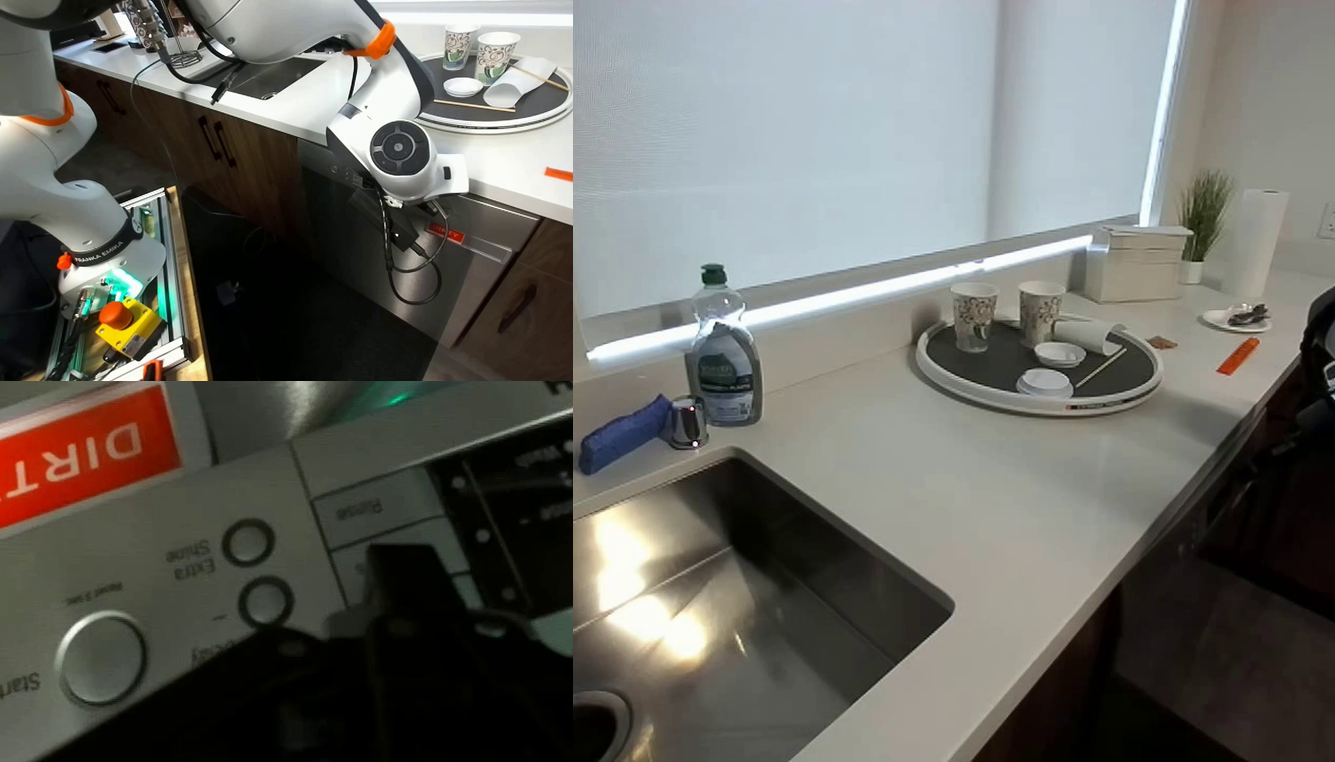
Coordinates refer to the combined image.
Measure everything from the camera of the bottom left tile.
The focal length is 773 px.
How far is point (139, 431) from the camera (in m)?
0.229
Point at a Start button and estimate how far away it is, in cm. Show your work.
Pixel: (101, 657)
Edge pixels: (56, 670), (146, 648)
Size in pixels = √((146 − 56)² + (670 − 648)²) = 93 px
Actual size ≈ 2.3 cm
Depth = focal length × actual size ÷ size in pixels = 773 × 2.3 ÷ 93 = 19.1 cm
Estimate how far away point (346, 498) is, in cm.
19.1
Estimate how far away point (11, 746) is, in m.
0.181
